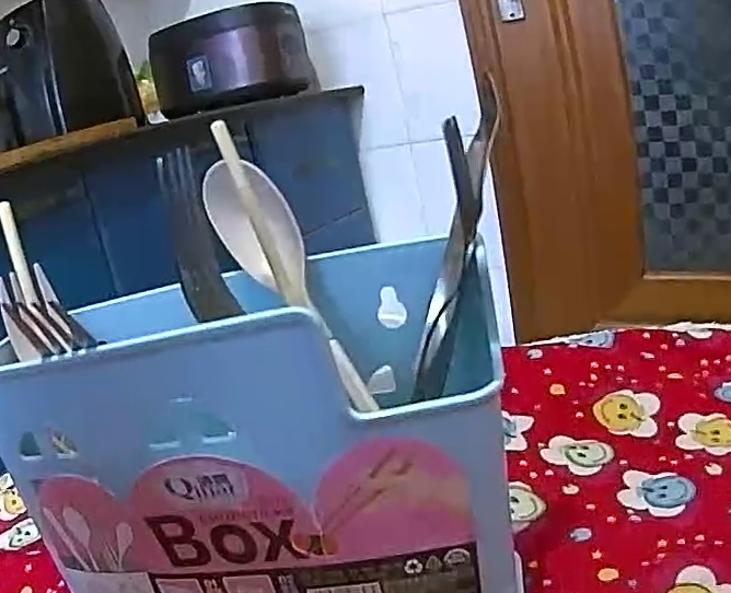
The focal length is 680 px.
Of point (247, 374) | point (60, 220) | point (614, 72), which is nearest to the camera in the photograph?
point (247, 374)

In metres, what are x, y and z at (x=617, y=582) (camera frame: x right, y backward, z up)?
(0.103, -0.237, -0.110)

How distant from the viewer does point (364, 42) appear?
1431 mm

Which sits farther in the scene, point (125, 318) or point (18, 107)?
point (18, 107)

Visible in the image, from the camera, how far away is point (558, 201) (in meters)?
1.353

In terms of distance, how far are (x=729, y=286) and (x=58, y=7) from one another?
4.432 feet

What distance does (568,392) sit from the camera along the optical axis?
0.386 meters

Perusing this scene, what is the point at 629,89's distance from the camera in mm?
1220

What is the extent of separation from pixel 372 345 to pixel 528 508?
0.389ft

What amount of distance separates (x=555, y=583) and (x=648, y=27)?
122.3cm

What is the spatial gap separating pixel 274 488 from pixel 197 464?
0.084 ft

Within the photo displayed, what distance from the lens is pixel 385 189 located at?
60.48 inches

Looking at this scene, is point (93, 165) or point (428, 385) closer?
point (428, 385)

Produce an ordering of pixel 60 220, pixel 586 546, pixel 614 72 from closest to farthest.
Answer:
pixel 586 546 < pixel 60 220 < pixel 614 72

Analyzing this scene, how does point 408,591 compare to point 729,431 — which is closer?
point 408,591

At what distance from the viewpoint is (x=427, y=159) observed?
146.9cm

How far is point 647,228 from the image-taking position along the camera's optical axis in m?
1.296

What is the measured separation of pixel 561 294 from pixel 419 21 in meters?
0.666

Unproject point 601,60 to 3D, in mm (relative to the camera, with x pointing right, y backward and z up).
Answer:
(453, -1220, 487)

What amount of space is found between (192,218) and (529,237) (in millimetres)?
1273

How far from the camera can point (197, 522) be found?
0.211 metres

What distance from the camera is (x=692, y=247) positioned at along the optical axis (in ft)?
4.168

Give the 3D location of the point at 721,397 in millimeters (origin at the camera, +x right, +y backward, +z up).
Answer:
(204, -344, -49)
